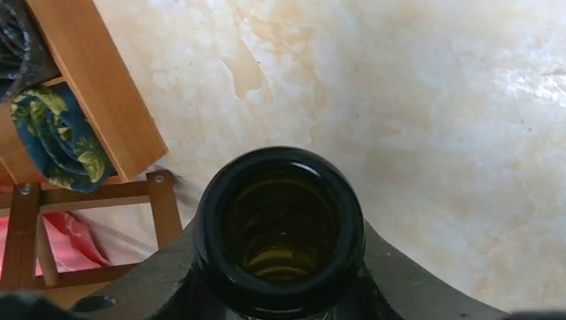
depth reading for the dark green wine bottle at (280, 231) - 11 cm
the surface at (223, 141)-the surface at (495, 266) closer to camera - The surface at (495, 266)
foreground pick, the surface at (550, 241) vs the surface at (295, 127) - The surface at (550, 241)
